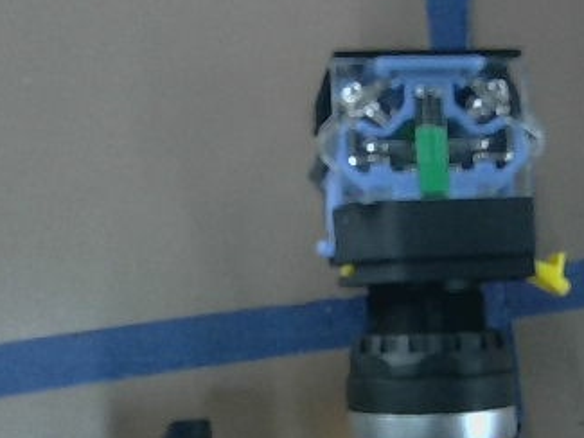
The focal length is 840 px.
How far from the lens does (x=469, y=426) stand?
0.13 m

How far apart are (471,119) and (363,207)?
24 millimetres

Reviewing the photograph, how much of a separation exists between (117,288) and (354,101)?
0.191 feet

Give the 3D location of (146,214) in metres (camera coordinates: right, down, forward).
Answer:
(-0.027, -0.001, 0.162)

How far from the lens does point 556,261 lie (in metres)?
0.14

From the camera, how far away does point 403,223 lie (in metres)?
0.13

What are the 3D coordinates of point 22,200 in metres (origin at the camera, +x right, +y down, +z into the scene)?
(-0.050, -0.003, 0.160)

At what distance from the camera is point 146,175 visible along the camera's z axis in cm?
16.2

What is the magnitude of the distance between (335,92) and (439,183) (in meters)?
0.02

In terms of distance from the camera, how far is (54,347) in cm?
15.9

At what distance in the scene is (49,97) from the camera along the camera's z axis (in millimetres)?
162

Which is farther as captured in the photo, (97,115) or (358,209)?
(97,115)

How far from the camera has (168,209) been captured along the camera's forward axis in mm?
162

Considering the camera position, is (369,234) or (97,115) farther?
(97,115)

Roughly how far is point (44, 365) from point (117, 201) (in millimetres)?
33

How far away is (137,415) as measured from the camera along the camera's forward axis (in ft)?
0.52

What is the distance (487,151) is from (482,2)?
0.147 ft

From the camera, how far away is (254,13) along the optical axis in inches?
6.50

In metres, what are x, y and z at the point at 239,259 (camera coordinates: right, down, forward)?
(-0.010, 0.008, 0.162)

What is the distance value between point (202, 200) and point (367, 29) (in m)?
0.05

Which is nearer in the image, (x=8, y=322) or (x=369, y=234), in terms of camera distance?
(x=369, y=234)
